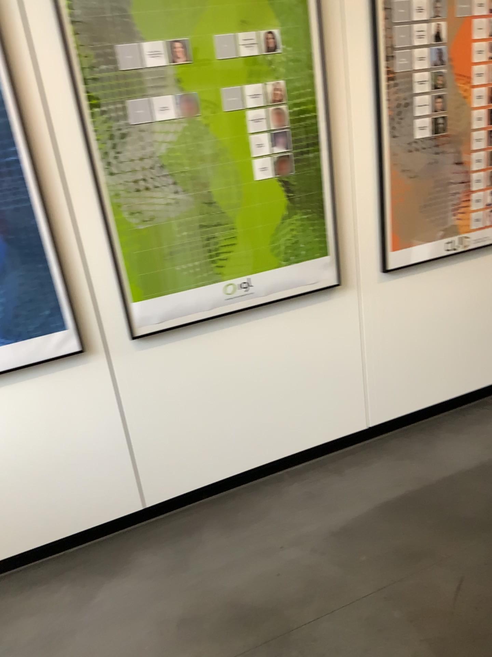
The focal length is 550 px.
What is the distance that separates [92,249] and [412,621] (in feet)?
5.39

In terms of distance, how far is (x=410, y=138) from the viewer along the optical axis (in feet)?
7.51

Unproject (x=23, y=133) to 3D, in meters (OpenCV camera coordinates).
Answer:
(-0.71, -0.60, 1.75)

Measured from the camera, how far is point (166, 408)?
225cm

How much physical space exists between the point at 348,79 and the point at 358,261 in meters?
0.74

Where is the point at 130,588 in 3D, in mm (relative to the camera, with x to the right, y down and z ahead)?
(-426, 992, 2041)

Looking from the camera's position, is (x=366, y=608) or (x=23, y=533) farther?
(x=23, y=533)

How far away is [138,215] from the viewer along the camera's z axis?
6.44 feet

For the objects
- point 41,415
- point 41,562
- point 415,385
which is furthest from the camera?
point 415,385

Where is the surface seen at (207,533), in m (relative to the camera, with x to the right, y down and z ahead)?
(-0.15, 0.87, 2.25)

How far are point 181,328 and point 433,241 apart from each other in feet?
4.01

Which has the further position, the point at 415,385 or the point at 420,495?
the point at 415,385

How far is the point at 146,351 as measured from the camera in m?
2.15

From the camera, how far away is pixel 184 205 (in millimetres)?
2008

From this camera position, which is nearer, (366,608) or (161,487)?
(366,608)

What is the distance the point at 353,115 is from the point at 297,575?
177 cm

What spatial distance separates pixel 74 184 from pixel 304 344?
3.80ft

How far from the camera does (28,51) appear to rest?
170 cm

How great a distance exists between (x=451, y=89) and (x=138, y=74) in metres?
1.31

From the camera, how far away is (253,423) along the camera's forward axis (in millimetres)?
2438

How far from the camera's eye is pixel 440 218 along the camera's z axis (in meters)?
2.47

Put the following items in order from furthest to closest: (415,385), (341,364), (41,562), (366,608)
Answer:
(415,385)
(341,364)
(41,562)
(366,608)

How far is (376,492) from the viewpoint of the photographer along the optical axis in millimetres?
2338
